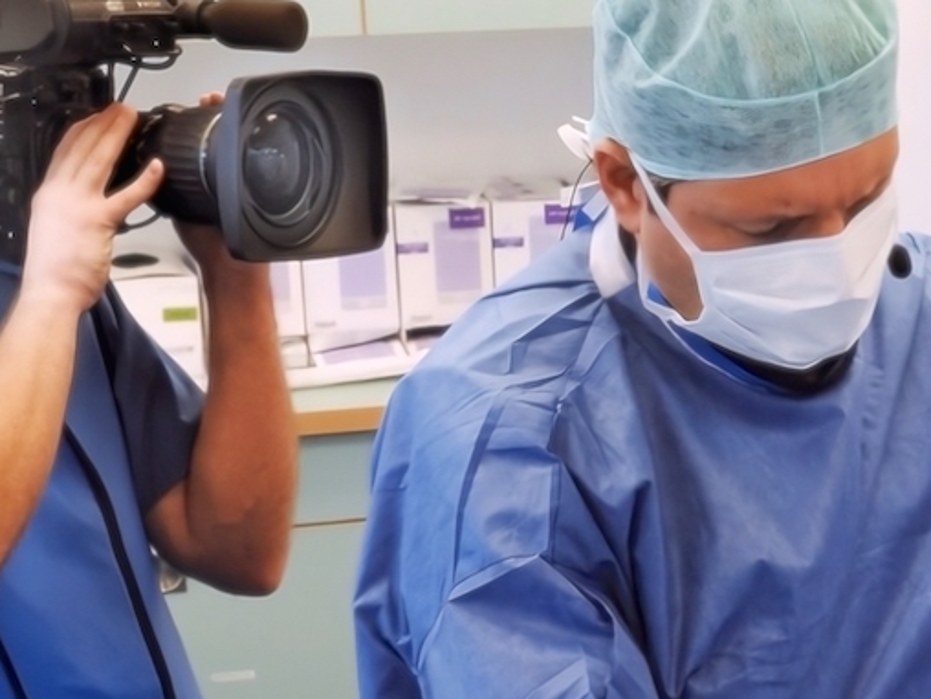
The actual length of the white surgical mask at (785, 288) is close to 16 centimetres.
